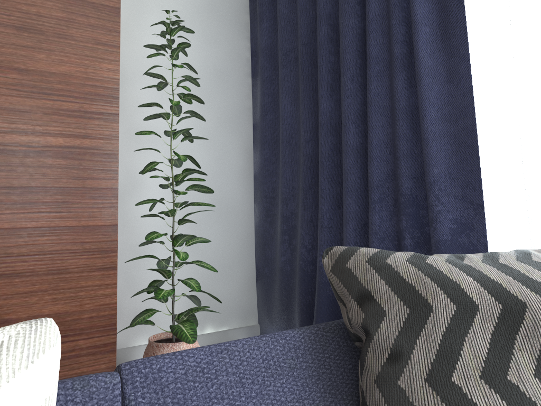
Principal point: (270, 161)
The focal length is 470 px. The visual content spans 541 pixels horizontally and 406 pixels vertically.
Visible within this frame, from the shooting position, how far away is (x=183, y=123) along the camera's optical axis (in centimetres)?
286

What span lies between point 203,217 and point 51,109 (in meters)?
1.50

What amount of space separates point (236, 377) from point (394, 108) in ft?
5.22

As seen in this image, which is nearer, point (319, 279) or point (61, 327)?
point (61, 327)

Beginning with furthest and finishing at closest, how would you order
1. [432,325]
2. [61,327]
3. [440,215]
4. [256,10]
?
1. [256,10]
2. [440,215]
3. [61,327]
4. [432,325]

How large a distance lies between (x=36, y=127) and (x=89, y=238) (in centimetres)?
39

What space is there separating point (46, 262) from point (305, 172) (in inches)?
58.4

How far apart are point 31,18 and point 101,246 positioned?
2.49 feet

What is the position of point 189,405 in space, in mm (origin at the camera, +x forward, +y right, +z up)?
(680, -118, -355)

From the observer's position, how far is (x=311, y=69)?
264 centimetres

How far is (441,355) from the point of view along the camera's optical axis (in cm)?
73

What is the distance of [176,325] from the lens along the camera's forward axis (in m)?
2.03

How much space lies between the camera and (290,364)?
2.61 feet

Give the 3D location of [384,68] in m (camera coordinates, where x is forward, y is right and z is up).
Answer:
(2.18, 0.53, 0.43)

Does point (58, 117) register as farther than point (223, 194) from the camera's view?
No

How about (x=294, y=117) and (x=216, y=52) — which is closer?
(x=294, y=117)

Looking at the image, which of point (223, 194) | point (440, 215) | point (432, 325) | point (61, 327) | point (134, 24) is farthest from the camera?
point (223, 194)

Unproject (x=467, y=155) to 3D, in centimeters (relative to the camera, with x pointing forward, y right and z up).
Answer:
(182, 77, 2)

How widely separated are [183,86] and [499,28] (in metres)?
1.39

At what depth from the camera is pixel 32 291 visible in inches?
55.3

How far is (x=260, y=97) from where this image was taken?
119 inches

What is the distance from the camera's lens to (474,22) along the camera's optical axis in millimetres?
1903

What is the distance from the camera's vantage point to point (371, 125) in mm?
2167
